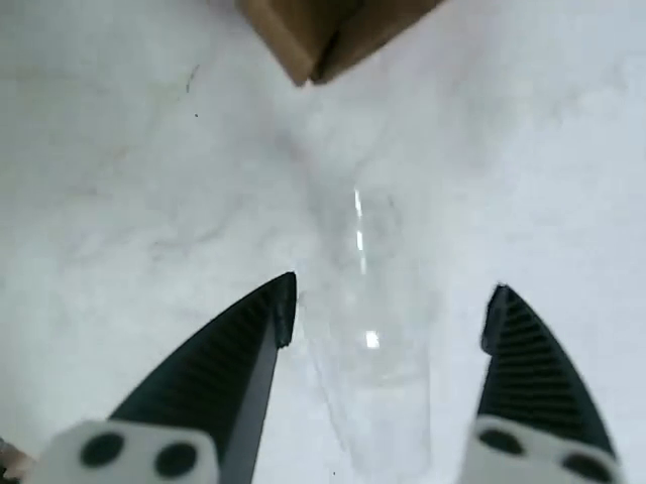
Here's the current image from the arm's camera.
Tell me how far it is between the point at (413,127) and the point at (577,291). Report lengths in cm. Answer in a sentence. The distance of the point at (413,127) from the point at (577,291) is about 8.4 centimeters.
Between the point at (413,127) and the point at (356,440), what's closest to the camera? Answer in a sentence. Of the two, the point at (413,127) and the point at (356,440), the one nearest the camera is the point at (413,127).
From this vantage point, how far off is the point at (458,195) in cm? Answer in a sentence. From where the picture was taken, the point at (458,195) is about 14.6 centimeters away.
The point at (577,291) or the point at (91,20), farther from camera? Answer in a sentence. Measured from the camera, the farther of the point at (577,291) and the point at (91,20) is the point at (577,291).
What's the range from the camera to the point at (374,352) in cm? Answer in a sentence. Relative to the camera, the point at (374,352) sits at a depth of 17.6 centimeters.
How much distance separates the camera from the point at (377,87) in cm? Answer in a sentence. From the lens, the point at (377,87) is about 13.1 centimeters away.
